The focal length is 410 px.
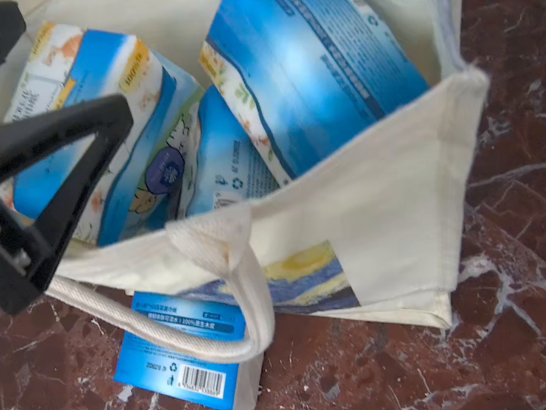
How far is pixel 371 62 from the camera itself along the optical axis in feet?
0.81

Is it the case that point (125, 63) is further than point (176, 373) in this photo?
No

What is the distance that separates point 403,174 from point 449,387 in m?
0.26

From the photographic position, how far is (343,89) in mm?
232

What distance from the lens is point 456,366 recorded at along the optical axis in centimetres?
37.8

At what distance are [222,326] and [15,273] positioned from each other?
253 mm

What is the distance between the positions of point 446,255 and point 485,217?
7.31 inches

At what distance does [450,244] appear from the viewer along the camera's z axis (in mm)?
249

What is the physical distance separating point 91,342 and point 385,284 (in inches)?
14.65

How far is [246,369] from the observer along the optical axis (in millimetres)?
365

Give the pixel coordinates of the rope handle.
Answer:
(255, 302)

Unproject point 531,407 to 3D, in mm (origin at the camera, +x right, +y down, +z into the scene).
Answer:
(204, 153, 354)

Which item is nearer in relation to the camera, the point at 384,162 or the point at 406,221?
the point at 384,162

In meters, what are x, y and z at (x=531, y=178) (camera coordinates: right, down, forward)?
(0.236, -0.021, 0.427)

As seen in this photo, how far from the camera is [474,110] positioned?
0.15 metres

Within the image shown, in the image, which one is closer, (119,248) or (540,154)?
(119,248)

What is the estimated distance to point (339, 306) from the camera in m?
0.33

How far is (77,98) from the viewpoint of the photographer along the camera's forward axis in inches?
9.94
